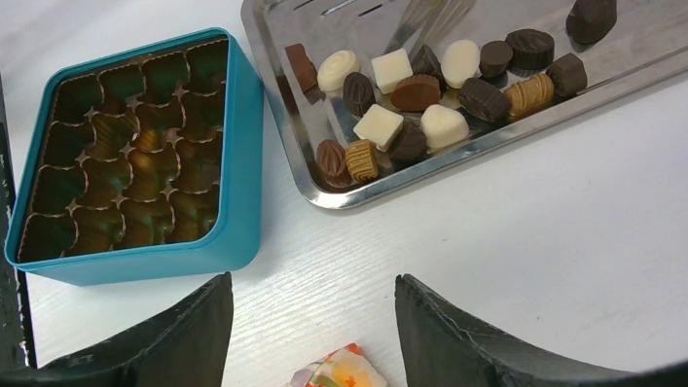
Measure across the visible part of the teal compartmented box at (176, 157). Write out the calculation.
Actual span ~ 19.6 cm
Opposite edges: (28, 157), (261, 157)
Span in the image = 261 - 28 = 233 px
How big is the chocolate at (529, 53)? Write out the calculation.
Actual span ~ 2.8 cm
Opposite edges: (529, 29), (529, 69)
Span in the image = 69 - 29 = 40 px
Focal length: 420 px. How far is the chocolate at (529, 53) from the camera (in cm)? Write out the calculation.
Depth = focal length * actual span / span in the image = 420 * 2.8 / 40 = 29.4 cm
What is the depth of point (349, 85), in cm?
32.9
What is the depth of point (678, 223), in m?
0.248
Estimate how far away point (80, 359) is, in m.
0.076
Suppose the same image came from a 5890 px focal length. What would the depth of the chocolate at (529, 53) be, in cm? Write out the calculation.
Depth = focal length * actual span / span in the image = 5890 * 2.8 / 40 = 412.3 cm
